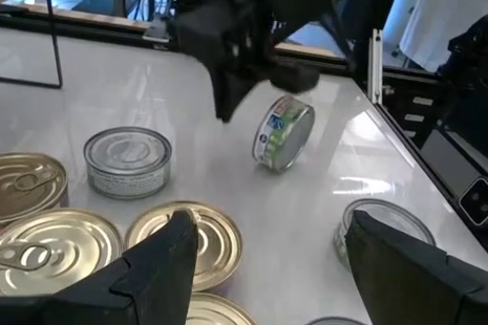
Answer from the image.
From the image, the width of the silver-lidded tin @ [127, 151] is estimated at 8 centimetres.
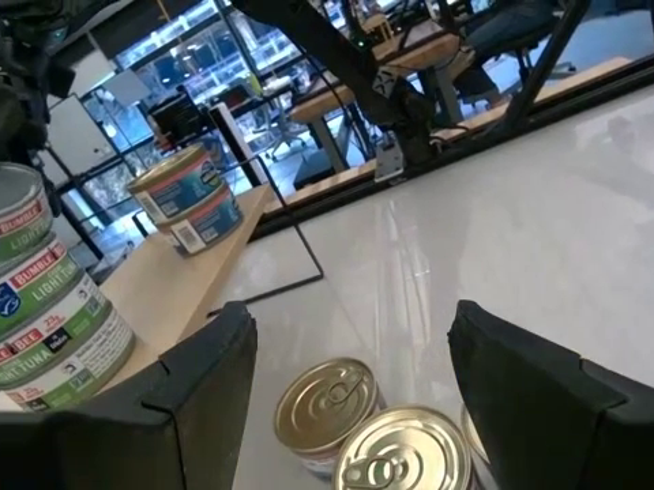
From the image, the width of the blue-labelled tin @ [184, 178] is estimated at 5 centimetres.
